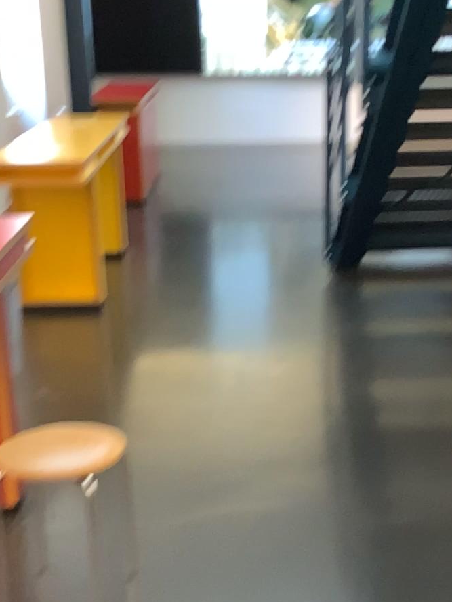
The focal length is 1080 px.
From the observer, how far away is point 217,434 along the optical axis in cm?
425

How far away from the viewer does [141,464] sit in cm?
399

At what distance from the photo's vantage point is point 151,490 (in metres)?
3.77

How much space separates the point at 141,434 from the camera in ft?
14.0

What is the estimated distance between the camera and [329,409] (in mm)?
4484

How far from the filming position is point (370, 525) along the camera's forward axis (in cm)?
344

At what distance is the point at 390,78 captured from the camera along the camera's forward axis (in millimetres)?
4560
